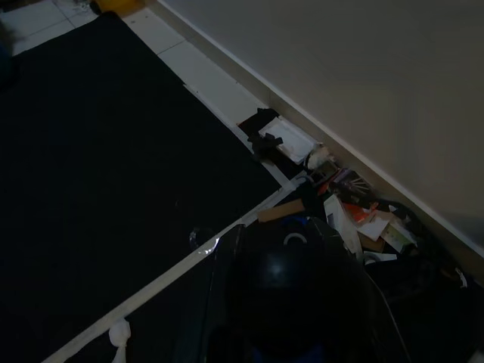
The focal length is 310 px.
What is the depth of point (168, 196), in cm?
92.9
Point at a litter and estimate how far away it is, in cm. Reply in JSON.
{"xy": [347, 220], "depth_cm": 79.0}
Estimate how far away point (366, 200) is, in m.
0.813
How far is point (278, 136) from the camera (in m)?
0.980
